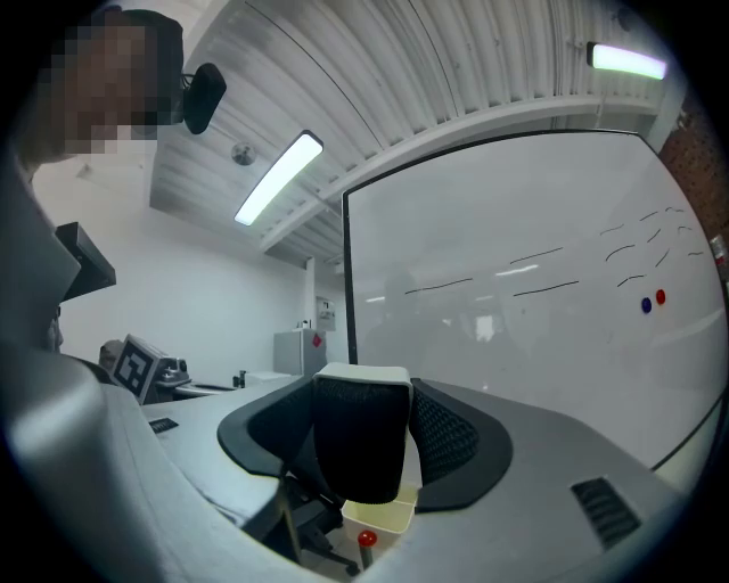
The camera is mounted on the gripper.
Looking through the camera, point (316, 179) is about 175 cm away.
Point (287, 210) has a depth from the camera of 214 cm.
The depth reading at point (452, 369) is 27 cm.
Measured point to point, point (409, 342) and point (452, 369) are 9 cm apart.
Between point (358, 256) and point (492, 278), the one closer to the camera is point (492, 278).
